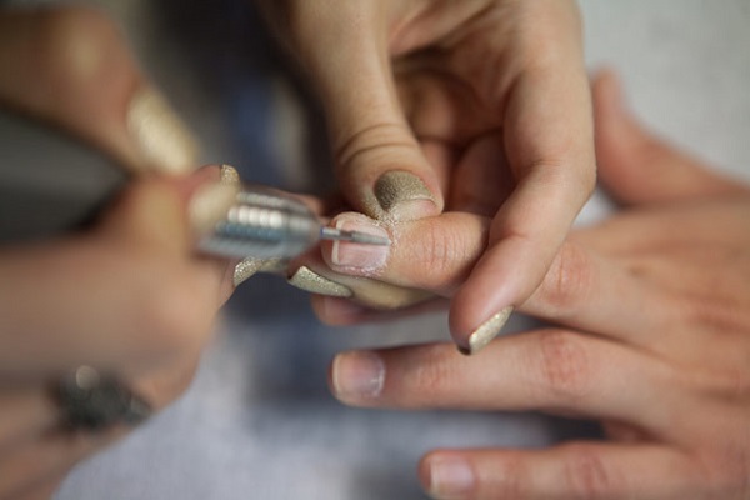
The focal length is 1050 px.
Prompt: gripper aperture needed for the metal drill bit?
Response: 0.1 inches.

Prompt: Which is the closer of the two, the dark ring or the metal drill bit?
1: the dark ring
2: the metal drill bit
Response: 1

